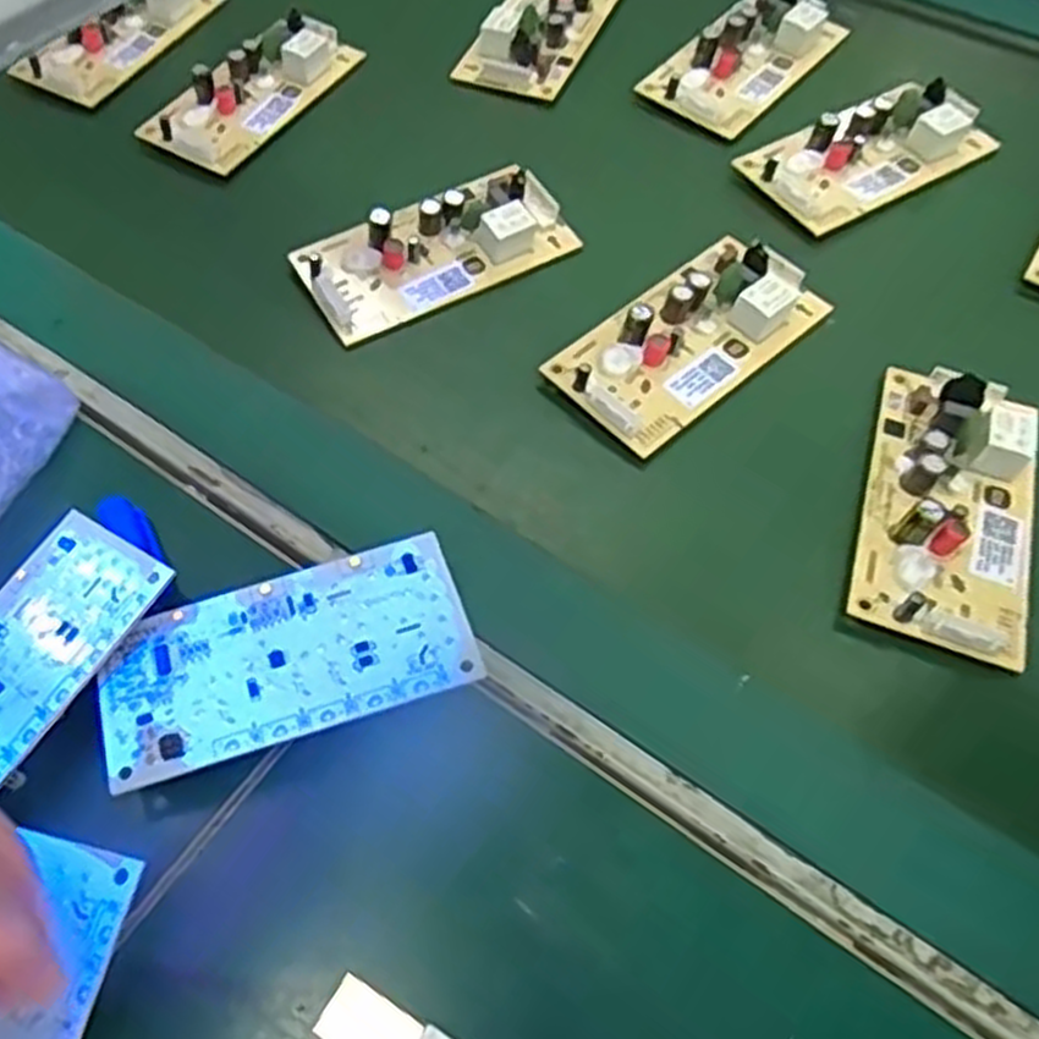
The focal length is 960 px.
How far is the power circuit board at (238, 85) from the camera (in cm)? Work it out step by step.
Edges: (171, 155), (327, 23)
True size ≈ 10.0 cm
Size in the image = √((327 − 171)² + (155 − 23)²) = 204 px
Depth = focal length × true size ÷ size in the image = 960 × 10.0 ÷ 204 = 47.1 cm
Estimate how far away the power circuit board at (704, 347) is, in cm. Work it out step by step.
Edges: (588, 417), (788, 260)
True size ≈ 10.0 cm
Size in the image = √((788 − 588)² + (417 − 260)²) = 254 px
Depth = focal length × true size ÷ size in the image = 960 × 10.0 ÷ 254 = 37.8 cm
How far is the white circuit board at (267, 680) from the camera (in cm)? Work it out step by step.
Edges: (100, 719), (463, 604)
True size ≈ 11.8 cm
Size in the image = √((463 − 100)² + (719 − 604)²) = 381 px
Depth = focal length × true size ÷ size in the image = 960 × 11.8 ÷ 381 = 29.7 cm
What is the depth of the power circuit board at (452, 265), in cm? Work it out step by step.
Edges: (311, 298), (552, 195)
True size ≈ 11.1 cm
Size in the image = √((552 − 311)² + (298 − 195)²) = 262 px
Depth = focal length × true size ÷ size in the image = 960 × 11.1 ÷ 262 = 40.7 cm
